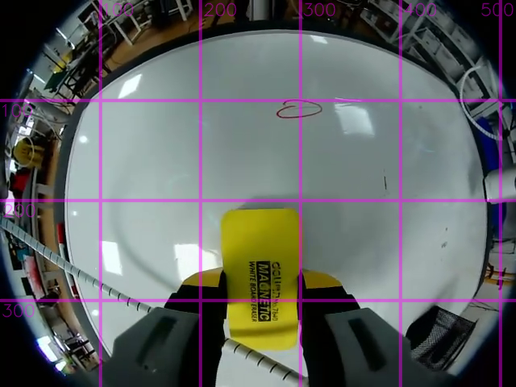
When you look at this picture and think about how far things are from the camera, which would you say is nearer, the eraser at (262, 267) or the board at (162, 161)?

The eraser

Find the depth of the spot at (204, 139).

13.5 cm

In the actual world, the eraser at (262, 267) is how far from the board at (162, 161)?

12.4 cm

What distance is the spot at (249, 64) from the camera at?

14.5 cm

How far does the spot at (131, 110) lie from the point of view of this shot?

14.5 cm

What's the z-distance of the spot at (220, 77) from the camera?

14.4 cm

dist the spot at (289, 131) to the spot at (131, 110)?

19.5 cm

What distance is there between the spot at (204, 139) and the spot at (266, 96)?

6.9 cm

